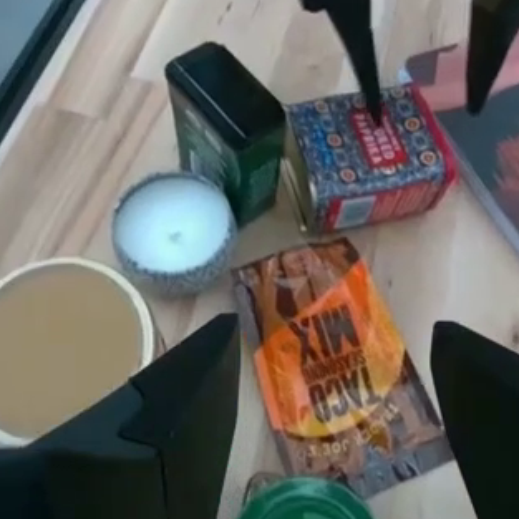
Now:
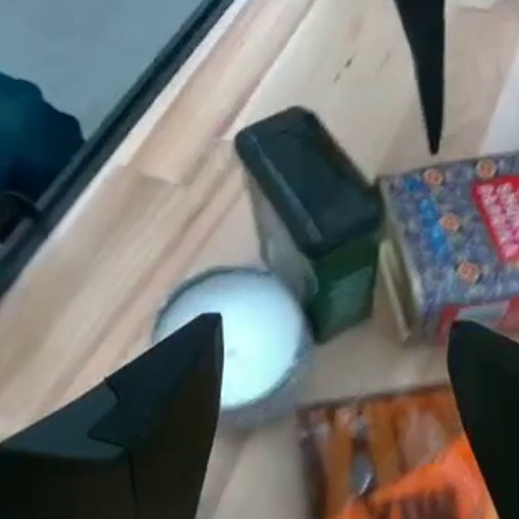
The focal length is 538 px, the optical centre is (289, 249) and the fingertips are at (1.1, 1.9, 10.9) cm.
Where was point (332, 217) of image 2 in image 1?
[248, 121]
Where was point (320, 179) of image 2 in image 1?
[236, 95]
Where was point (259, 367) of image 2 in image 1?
[201, 242]
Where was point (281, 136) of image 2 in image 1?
[201, 65]
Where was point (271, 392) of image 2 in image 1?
[210, 261]
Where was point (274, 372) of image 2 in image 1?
[214, 243]
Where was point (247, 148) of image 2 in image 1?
[176, 74]
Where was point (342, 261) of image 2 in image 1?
[256, 155]
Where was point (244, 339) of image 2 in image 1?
[186, 224]
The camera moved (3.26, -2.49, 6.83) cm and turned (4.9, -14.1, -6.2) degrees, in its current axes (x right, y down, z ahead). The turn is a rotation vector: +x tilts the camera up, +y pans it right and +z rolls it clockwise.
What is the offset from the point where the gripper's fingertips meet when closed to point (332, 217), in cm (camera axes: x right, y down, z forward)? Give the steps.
In image 1: (248, 121)
Lens distortion: small
Corrected for the turn = (248, 121) rotated by (-4.9, 14.1, 6.2) degrees = (392, 171)
Disparity in x = 392 - 332 = 60 px
Pixels from centre = 392 - 289 = 103 px
Depth = (focal length * move right - pixels from centre * move ahead) / disparity = (538 * 3.26 - 103 * 6.83) / 60 = (1753.88 - 703.49) / 60 = 1050.39 / 60 = 17.5 cm
Right of the camera = (x - centre x) * depth / focal length = (332 - 289) * 17.5 / 538 = 1.4 cm
Down from the camera = (y - centre y) * depth / focal length = (217 - 249) * 17.5 / 538 = -1.0 cm
Offset = (right, down, depth) - fingertips = (1.4, -1.0, 17.5) - (1.1, 1.9, 10.9) = (0.3, -2.9, 6.6) cm
Between the fingers? no
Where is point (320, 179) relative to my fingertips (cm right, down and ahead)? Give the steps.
In image 1: (236, 95)
Lens distortion: small
Corrected for the turn = (236, 95) rotated by (-4.9, 14.1, 6.2) degrees = (383, 145)
Disparity in x = 383 - 320 = 63 px
Pixels from centre = 383 - 289 = 94 px
Depth = (focal length * move right - pixels from centre * move ahead) / disparity = (538 * 3.26 - 94 * 6.83) / 63 = (1753.88 - 642.02) / 63 = 1111.86 / 63 = 17.6 cm
Right of the camera = (x - centre x) * depth / focal length = (320 - 289) * 17.6 / 538 = 1.0 cm
Down from the camera = (y - centre y) * depth / focal length = (179 - 249) * 17.6 / 538 = -2.3 cm
Offset = (right, down, depth) - fingertips = (1.0, -2.3, 17.6) - (1.1, 1.9, 10.9) = (-0.1, -4.2, 6.7) cm
Between the fingers? no
